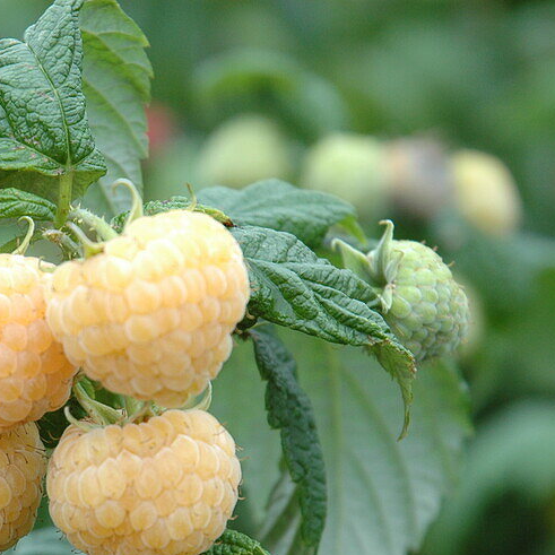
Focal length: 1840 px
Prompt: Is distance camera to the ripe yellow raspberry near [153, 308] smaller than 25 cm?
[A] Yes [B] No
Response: [A]

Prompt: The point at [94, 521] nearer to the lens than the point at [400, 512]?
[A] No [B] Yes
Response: [B]

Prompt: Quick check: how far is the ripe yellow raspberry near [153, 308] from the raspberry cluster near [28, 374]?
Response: 1.7 cm

